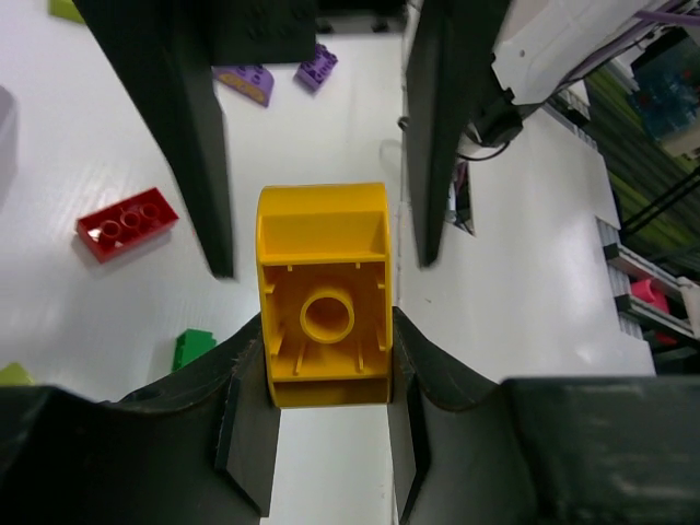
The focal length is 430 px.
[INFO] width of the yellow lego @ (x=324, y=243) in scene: 0.032 m.
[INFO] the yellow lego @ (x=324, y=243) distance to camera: 0.104 m.
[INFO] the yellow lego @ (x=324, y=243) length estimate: 0.058 m.
